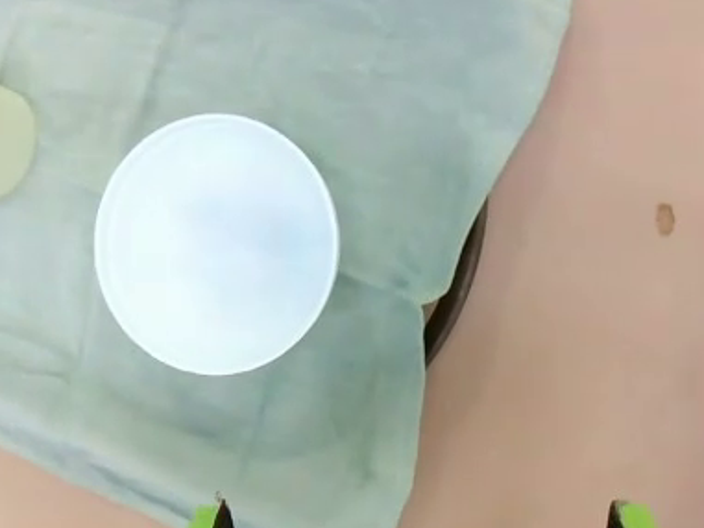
Along the viewing direction, how far away is pixel (24, 6) in centimeters? Return JSON. Answer: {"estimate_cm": 35.7}
please estimate depth for pixel (169, 357)
In centimeters, please. Return JSON. Answer: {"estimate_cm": 29.5}
Which one is more in the foreground, pixel (157, 96) or pixel (412, 351)? Return JSON. Answer: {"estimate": "pixel (412, 351)"}
What is the depth value of pixel (267, 146) in centimeters? Return JSON. Answer: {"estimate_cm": 28.6}
